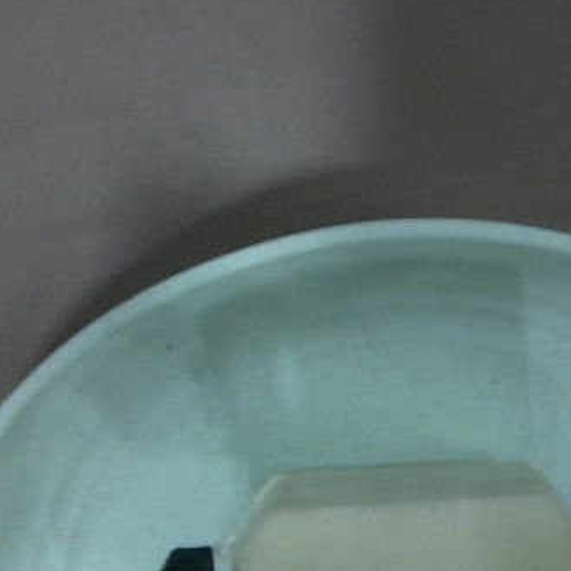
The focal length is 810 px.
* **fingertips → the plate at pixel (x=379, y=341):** 4.7 cm
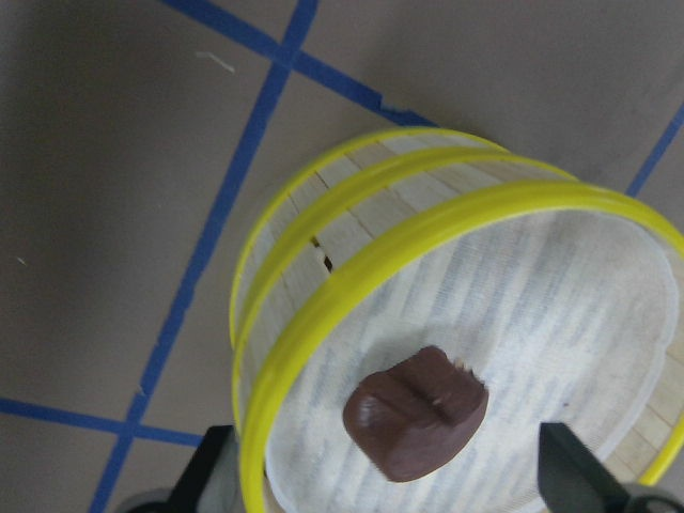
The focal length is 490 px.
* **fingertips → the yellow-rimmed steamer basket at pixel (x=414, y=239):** 6.5 cm
